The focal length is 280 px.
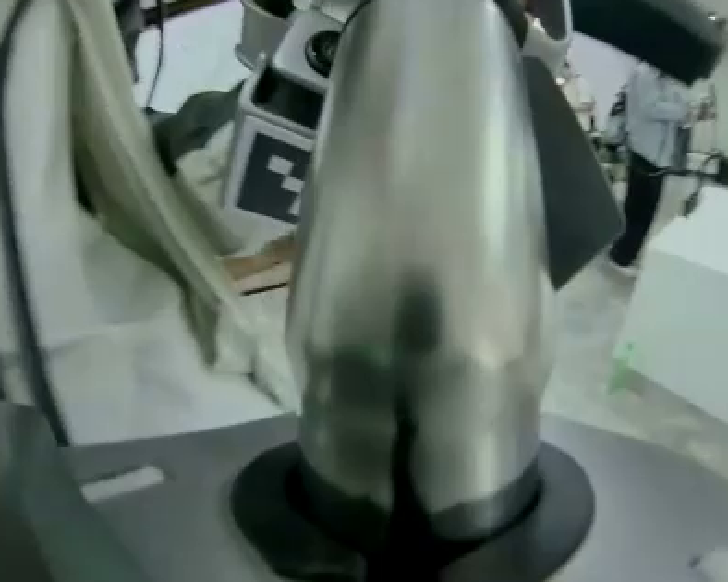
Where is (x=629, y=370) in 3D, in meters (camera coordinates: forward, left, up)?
(0.822, -1.058, -0.375)

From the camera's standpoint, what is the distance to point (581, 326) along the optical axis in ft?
3.605

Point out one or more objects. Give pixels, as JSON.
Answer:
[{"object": "nozzle", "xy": [632, 6]}, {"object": "shiny silver wand", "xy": [420, 191]}]

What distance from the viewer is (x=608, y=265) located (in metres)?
1.399

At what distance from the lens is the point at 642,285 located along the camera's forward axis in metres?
0.686

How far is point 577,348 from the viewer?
101.3cm

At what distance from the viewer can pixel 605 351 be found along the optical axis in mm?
938

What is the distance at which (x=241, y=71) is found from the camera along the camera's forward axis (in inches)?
32.81

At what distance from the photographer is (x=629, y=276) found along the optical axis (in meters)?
1.251

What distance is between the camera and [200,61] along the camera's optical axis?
78.6 centimetres
